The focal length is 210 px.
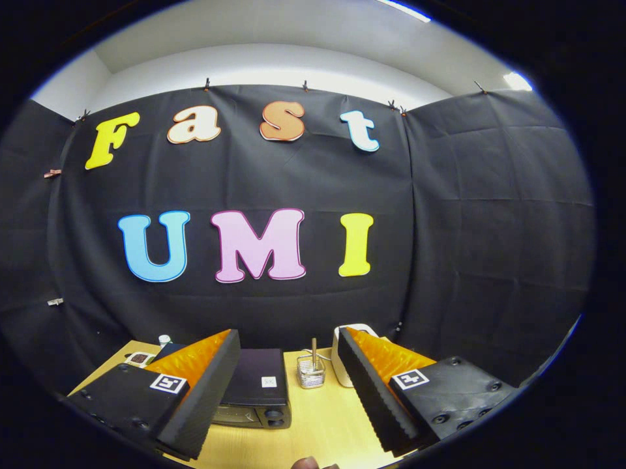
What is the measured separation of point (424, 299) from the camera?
963 millimetres

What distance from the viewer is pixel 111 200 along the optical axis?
60.4cm

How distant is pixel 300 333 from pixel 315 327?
7.2 cm

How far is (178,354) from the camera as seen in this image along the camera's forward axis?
8.4cm

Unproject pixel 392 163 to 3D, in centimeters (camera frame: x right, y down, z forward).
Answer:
(43.8, -44.4, 105.0)

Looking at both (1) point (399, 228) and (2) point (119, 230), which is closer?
(2) point (119, 230)

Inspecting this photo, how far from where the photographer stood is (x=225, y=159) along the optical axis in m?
0.770

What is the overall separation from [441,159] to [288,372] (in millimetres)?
1282

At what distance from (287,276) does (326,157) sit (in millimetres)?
630

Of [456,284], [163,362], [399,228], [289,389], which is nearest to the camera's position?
[163,362]

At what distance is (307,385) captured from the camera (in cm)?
46.5

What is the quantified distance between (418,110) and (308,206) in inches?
42.31

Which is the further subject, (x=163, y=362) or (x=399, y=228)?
(x=399, y=228)

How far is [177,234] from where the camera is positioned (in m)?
0.715

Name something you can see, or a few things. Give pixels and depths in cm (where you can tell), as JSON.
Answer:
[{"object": "black toaster oven", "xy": [258, 389], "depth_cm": 29.3}, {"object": "white-capped bottle", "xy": [164, 339], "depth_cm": 45.8}, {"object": "white appliance", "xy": [342, 372]}, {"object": "light wooden table", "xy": [323, 423]}]

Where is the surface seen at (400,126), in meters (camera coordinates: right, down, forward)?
(0.570, -0.786, 1.109)

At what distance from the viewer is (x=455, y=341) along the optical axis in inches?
29.01

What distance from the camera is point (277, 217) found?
83.1 cm
